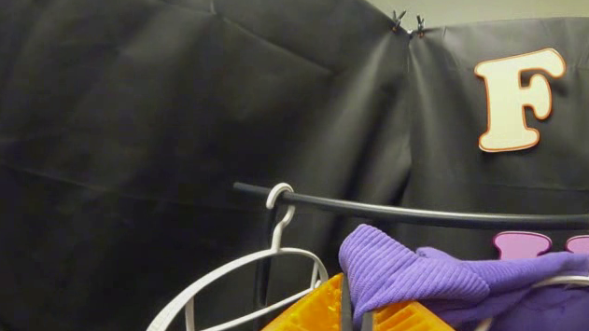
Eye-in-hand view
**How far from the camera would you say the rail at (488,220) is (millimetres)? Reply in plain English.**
Measured from the camera, the rail at (488,220) is 223 millimetres away.

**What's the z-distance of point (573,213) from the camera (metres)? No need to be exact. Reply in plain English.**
From the lens, point (573,213) is about 0.45 metres away.

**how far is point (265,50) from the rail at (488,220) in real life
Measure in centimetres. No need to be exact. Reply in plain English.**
The vector from the rail at (488,220) to point (265,50) has a length of 55 centimetres.

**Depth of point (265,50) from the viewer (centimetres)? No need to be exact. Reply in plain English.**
In camera coordinates, point (265,50) has a depth of 59 centimetres.

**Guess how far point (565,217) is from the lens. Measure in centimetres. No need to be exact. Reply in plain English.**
Seen from the camera, point (565,217) lies at a depth of 19 centimetres.

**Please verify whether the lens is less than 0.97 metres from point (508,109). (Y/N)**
Y

